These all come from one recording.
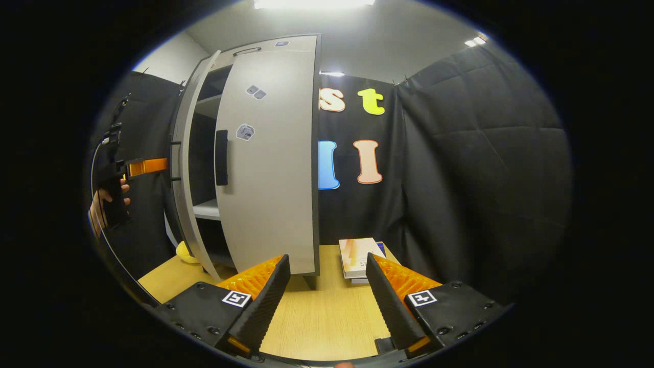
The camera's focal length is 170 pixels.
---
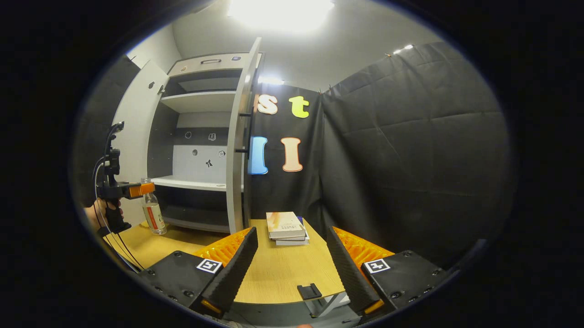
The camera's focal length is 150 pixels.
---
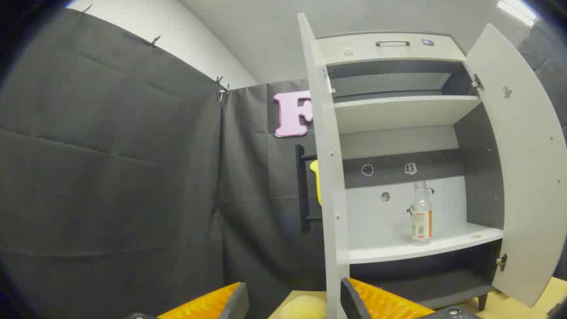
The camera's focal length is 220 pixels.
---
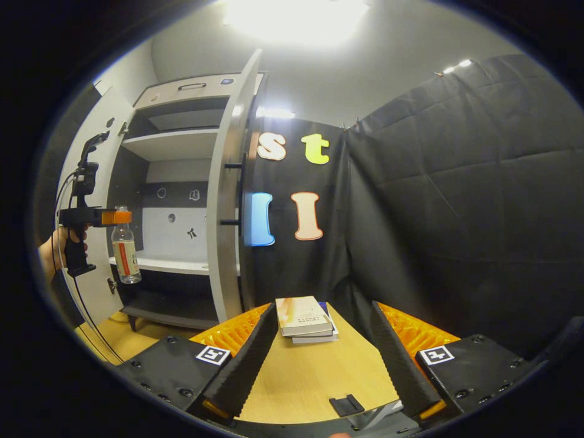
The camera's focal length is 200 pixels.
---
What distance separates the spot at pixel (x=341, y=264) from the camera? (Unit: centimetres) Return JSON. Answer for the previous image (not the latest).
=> {"estimate_cm": 27.6}
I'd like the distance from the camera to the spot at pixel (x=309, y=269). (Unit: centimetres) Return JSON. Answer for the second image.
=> {"estimate_cm": 49.6}
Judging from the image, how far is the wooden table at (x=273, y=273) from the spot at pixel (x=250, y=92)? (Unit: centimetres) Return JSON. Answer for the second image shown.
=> {"estimate_cm": 87.4}
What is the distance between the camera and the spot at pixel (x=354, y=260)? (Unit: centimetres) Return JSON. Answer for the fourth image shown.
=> {"estimate_cm": 106.9}
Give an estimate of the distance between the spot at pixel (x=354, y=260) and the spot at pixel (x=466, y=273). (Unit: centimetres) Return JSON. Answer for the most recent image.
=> {"estimate_cm": 65.8}
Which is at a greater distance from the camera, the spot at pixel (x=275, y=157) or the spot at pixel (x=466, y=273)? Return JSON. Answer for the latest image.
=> {"estimate": "spot at pixel (x=275, y=157)"}
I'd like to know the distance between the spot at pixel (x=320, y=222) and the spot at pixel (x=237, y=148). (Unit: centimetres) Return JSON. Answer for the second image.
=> {"estimate_cm": 109.8}
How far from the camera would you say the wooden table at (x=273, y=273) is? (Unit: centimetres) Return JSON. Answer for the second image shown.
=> {"estimate_cm": 45.5}
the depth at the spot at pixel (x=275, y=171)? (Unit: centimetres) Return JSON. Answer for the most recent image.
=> {"estimate_cm": 110.2}
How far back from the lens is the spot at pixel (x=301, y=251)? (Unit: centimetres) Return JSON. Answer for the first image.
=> {"estimate_cm": 44.1}
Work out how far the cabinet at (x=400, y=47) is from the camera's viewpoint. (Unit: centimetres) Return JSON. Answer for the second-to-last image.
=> {"estimate_cm": 51.7}
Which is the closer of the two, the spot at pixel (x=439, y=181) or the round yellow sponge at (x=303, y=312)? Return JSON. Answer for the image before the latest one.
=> {"estimate": "round yellow sponge at (x=303, y=312)"}
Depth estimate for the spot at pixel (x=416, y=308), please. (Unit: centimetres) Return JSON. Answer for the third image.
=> {"estimate_cm": 7.1}
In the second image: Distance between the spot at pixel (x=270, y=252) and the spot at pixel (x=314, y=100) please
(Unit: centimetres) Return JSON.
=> {"estimate_cm": 147.6}
